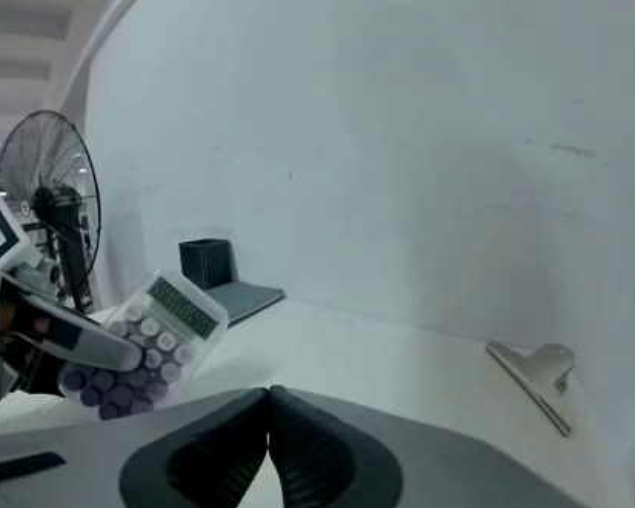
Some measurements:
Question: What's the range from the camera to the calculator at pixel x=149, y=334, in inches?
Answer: 6.0 in from the camera.

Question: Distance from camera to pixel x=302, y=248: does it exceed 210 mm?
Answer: yes

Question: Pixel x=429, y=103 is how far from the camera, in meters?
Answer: Estimated at 0.354 m.

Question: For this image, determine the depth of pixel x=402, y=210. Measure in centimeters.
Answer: It's roughly 40.2 cm from the lens.

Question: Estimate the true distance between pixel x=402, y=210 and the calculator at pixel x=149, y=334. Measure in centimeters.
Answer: Somewhere around 40.2 cm.

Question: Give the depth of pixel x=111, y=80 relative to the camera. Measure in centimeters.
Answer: Depth: 80.0 cm.

